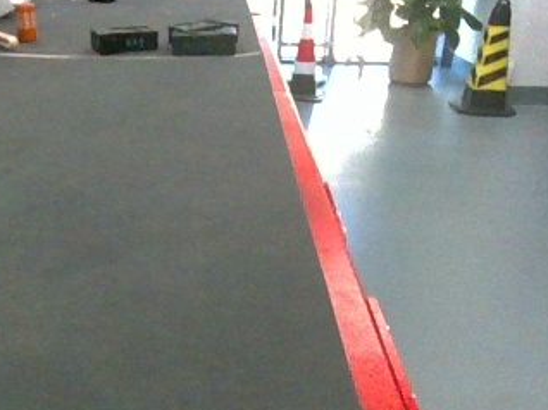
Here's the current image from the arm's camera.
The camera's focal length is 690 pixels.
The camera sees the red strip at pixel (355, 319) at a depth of 553 millimeters.
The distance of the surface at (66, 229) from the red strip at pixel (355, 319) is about 314 millimeters.
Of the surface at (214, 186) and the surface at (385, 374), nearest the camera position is the surface at (385, 374).
